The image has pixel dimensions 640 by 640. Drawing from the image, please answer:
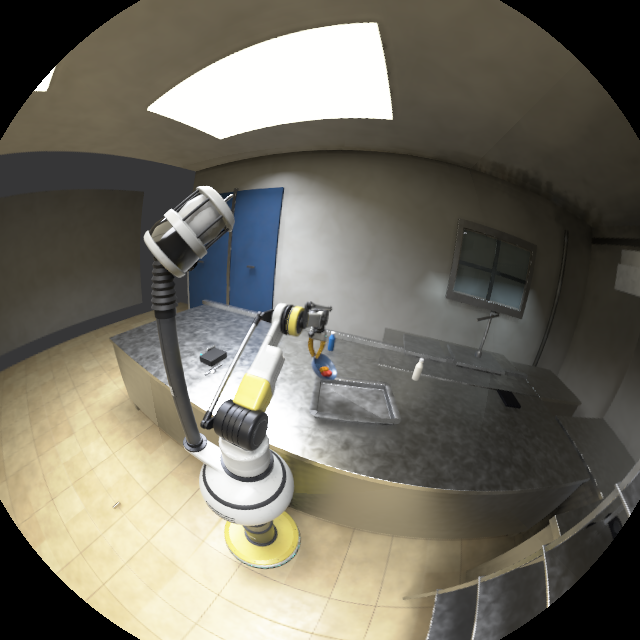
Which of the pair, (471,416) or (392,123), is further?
(392,123)

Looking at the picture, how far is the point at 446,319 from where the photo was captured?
97.05 inches

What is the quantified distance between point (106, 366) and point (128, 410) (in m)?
1.24

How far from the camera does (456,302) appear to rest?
236.7cm

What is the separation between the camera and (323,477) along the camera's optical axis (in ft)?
2.92

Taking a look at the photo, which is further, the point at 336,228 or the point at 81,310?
the point at 81,310

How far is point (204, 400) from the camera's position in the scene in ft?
3.57

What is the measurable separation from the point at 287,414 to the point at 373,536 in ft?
3.91

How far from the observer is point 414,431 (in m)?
1.05

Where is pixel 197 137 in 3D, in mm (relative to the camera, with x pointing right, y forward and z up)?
(-1520, 1774, 2264)

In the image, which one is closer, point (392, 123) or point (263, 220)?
point (392, 123)

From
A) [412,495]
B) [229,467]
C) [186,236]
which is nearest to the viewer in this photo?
[186,236]

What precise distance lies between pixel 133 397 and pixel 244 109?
302.0 cm

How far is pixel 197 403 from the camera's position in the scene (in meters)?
1.05

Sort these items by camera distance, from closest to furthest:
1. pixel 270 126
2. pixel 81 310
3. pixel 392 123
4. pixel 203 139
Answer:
1. pixel 392 123
2. pixel 270 126
3. pixel 203 139
4. pixel 81 310

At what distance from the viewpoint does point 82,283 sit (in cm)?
302.0

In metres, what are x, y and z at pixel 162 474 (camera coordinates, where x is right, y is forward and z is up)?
(-1.312, 1.186, -1.287)

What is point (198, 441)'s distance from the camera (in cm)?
58.0

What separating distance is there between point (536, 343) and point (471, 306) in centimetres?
129.3

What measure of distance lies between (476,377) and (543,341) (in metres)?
1.72

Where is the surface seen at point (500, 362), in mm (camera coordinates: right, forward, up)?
(2098, 1938, -494)

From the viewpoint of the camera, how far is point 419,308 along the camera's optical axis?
2552 mm

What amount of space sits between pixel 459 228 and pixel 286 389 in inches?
98.49
